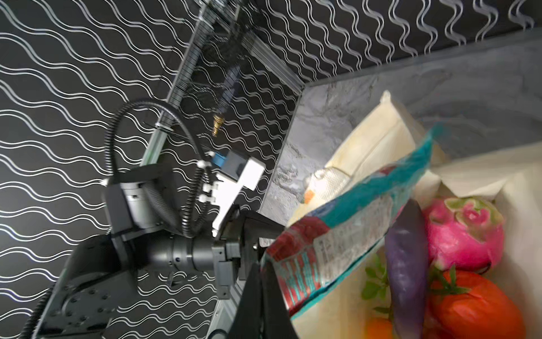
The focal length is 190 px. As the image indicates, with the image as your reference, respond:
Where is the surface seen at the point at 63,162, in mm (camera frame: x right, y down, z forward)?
(-436, -4, 415)

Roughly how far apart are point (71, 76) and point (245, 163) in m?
0.466

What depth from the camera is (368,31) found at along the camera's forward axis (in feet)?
1.526

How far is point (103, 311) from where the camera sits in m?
0.200

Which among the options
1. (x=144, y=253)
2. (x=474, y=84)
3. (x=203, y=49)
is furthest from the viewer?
(x=203, y=49)

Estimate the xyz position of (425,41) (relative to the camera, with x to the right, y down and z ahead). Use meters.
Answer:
(0.374, -0.262, 0.431)

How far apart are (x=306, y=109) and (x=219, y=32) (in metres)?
0.354

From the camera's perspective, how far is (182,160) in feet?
1.859

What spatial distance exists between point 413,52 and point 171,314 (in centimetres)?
98.5

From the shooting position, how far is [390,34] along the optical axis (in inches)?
17.68

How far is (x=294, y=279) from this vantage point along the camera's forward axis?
3.45 inches

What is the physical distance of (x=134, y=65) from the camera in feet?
1.518

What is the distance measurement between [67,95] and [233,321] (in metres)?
0.562

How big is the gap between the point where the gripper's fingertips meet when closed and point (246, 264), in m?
0.143

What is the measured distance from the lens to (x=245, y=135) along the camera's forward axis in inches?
26.69

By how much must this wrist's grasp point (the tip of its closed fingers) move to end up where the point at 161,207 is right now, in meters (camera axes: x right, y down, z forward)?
(-0.108, -0.007, 0.111)

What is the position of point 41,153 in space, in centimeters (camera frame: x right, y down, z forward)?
(-45.9, -2.1, 39.4)

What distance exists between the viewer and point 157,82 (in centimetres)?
49.5

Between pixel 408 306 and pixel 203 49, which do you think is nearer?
pixel 408 306

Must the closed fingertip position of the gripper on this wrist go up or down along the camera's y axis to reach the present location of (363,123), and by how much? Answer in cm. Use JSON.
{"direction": "up", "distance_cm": 8.8}

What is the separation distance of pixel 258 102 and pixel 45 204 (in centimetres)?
61.0

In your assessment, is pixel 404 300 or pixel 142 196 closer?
pixel 142 196

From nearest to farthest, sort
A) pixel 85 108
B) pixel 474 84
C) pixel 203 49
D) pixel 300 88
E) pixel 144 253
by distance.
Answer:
pixel 144 253 < pixel 474 84 < pixel 85 108 < pixel 203 49 < pixel 300 88

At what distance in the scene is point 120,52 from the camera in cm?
44.4

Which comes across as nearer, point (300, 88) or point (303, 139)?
point (303, 139)

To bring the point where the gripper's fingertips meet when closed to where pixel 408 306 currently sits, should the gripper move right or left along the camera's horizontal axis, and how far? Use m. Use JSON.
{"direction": "right", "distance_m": 0.187}

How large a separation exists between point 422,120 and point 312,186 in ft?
1.097
